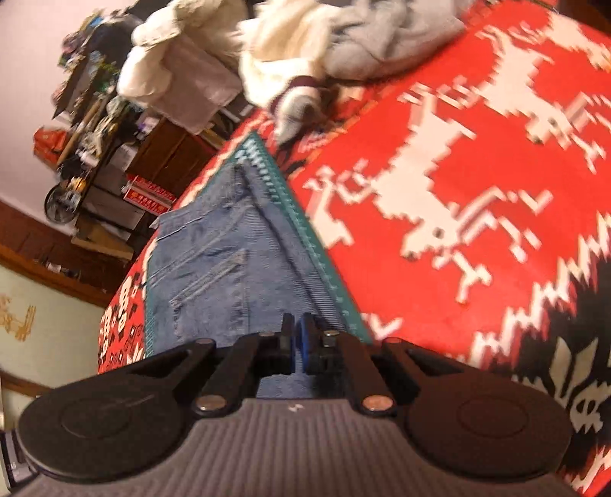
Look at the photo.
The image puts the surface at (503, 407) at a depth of 4 cm.
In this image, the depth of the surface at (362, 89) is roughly 24 cm.
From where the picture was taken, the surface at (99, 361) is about 51 cm away.
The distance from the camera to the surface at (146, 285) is 43 cm.
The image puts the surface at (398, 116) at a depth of 20 cm.
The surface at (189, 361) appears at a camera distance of 7 cm.
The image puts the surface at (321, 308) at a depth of 17 cm.
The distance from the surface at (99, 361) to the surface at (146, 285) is 29 cm.
